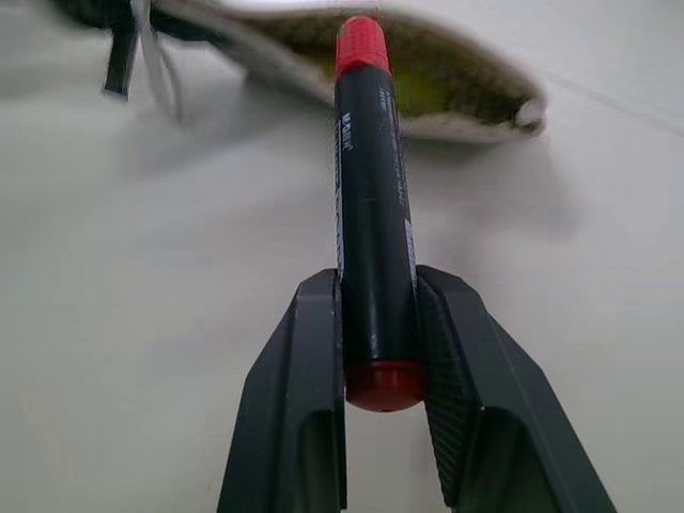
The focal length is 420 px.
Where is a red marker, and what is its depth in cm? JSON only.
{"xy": [376, 262], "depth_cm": 8.9}
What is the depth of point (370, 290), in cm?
8.6
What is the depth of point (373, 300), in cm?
8.4
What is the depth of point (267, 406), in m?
0.061
